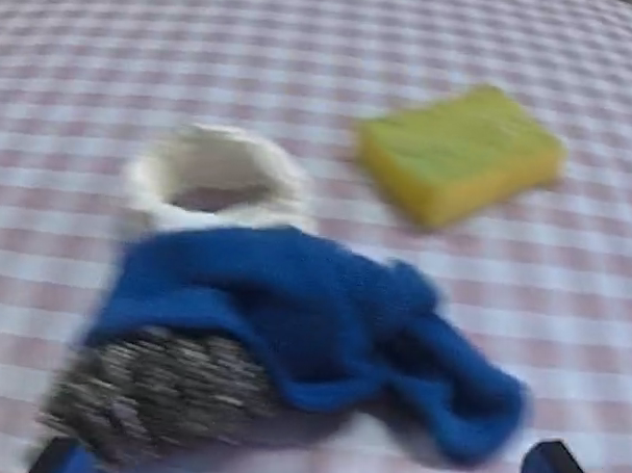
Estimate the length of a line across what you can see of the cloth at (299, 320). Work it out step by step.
Physical size ≈ 15.0 cm
Opposite edges: (123, 264), (523, 391)
Size in pixels = √((523 - 123)² + (391 - 264)²) = 420 px
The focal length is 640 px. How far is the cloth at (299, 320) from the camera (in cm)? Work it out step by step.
Depth = focal length × physical size / size in pixels = 640 × 15.0 / 420 = 22.9 cm
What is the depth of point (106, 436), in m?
0.185
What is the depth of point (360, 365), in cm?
21.3
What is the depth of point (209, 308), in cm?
19.5
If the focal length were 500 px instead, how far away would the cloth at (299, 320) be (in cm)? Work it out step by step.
Depth = focal length × physical size / size in pixels = 500 × 15.0 / 420 = 17.9 cm
